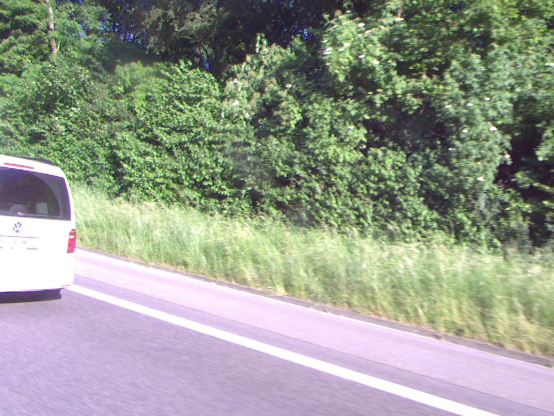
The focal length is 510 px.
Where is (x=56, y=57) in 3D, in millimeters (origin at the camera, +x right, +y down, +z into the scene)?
(-9775, -6523, 25289)

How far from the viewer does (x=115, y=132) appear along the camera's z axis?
21.1m

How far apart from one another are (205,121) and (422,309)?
1110 centimetres

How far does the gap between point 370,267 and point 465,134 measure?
3879 millimetres

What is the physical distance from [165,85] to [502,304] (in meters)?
14.5

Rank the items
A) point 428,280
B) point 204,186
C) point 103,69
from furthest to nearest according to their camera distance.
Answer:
point 103,69 → point 204,186 → point 428,280

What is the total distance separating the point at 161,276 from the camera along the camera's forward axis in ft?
36.7

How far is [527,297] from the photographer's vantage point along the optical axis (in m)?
7.34

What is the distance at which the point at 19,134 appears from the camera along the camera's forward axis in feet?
84.5

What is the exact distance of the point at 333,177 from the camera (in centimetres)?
1369

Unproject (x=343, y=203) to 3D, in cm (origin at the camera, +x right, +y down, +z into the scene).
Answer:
(178, -10, 1355)

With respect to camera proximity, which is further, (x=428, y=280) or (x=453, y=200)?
(x=453, y=200)

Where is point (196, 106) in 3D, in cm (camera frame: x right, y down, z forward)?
(-268, -334, 1832)

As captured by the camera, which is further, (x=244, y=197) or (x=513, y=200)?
(x=244, y=197)

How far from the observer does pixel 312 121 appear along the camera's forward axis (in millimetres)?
13634

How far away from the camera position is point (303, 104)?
14.5 metres

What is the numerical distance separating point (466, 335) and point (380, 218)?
5548mm

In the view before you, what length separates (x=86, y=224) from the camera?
6181 mm

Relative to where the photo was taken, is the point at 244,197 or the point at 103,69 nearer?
the point at 244,197

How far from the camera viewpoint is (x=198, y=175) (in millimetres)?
17322

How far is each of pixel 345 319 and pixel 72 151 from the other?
16.9 m

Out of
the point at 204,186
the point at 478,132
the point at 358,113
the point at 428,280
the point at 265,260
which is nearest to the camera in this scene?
the point at 428,280

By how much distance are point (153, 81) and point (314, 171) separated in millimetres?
8625
